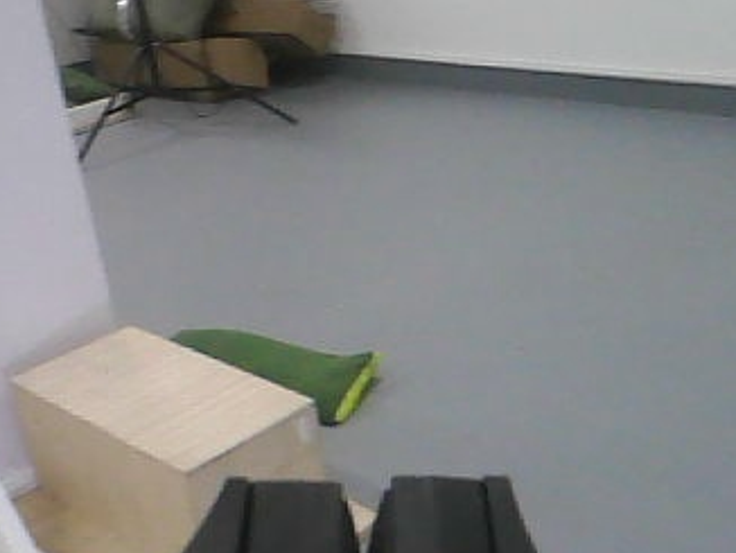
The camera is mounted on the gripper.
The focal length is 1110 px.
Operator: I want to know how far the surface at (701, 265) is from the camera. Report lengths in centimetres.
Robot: Approximately 245.3 centimetres.
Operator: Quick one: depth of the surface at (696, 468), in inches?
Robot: Its depth is about 68.7 inches.
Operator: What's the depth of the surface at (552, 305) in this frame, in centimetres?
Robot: Approximately 234.5 centimetres.
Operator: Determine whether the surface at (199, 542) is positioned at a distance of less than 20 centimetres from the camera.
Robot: yes
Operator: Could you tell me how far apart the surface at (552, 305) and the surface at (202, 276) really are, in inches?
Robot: Roughly 34.3 inches.
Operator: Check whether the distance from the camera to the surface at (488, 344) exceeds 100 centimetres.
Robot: yes
